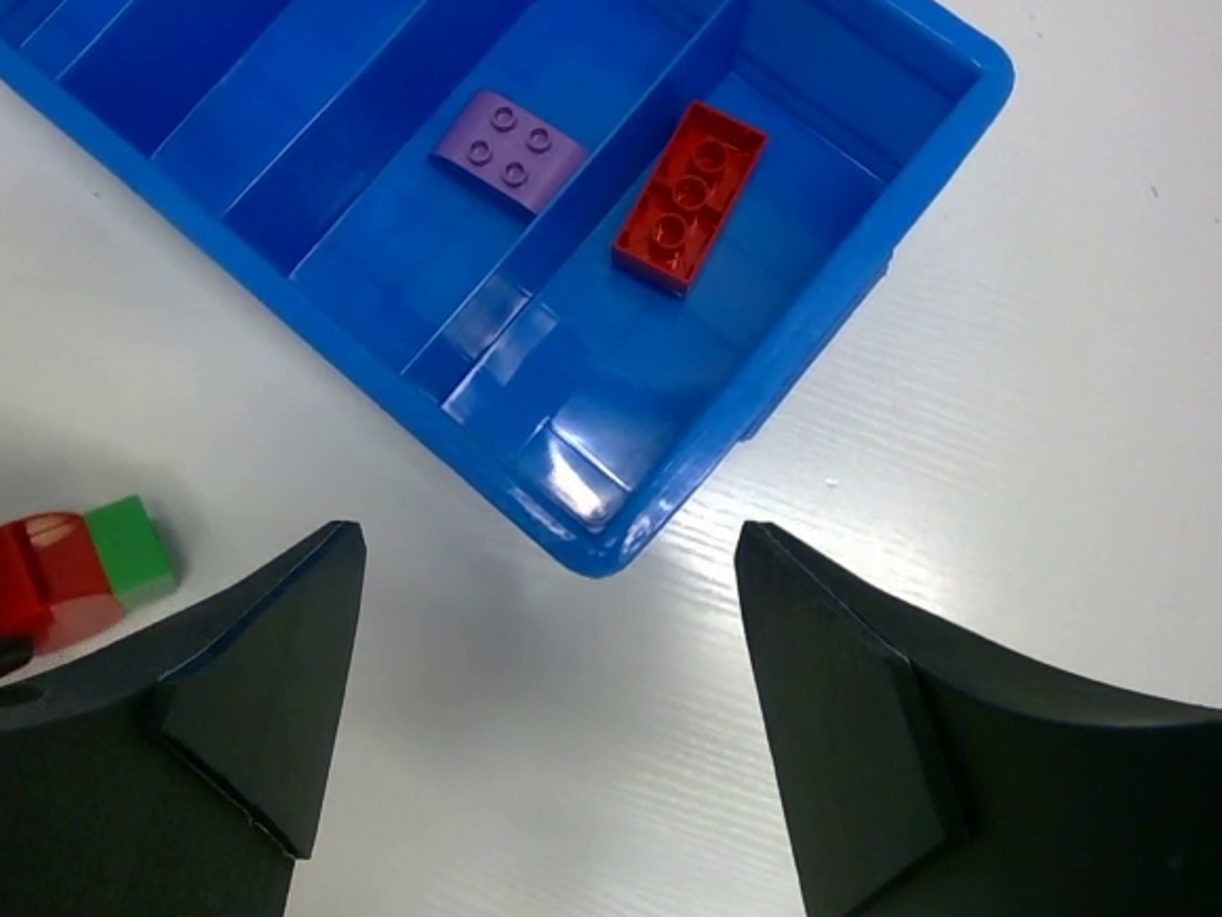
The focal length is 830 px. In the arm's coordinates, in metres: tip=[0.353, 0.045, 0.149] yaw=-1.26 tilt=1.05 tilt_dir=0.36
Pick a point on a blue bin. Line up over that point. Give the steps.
Blue bin: at (268, 64)
Going straight down, the gripper lands at: (572, 556)
Gap right in the picture ≈ -0.129 m
Gap up in the picture ≈ 0.205 m
Picture right, in the arm's axes = (cos(yaw), sin(yaw)) = (cos(-1.26), sin(-1.26)) = (0.306, -0.952)
Picture up, in the arm's axes = (-sin(yaw), cos(yaw)) = (0.952, 0.306)
Move = gap right × picture right + gap up × picture up = -0.129 × (0.306, -0.952) + 0.205 × (0.952, 0.306) = (0.156, 0.186) m
New position = tip + move = (0.353, 0.045) + (0.156, 0.186) = (0.509, 0.231) m
Distance to move = √(0.156² + 0.186²) = 0.243 m
Already lined up (within 0.02 m)? 0.243 ≥ 0.02, so no
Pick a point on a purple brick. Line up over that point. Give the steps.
Purple brick: at (498, 142)
Going straight down, the gripper lands at: (572, 556)
Gap right in the picture ≈ -0.030 m
Gap up in the picture ≈ 0.155 m
Picture right, in the arm's axes = (cos(yaw), sin(yaw)) = (cos(-1.26), sin(-1.26)) = (0.306, -0.952)
Picture up, in the arm's axes = (-sin(yaw), cos(yaw)) = (0.952, 0.306)
Move = gap right × picture right + gap up × picture up = -0.030 × (0.306, -0.952) + 0.155 × (0.952, 0.306) = (0.138, 0.076) m
New position = tip + move = (0.353, 0.045) + (0.138, 0.076) = (0.491, 0.121) m
Distance to move = √(0.138² + 0.076²) = 0.158 m
Already lined up (within 0.02 m)? 0.158 ≥ 0.02, so no
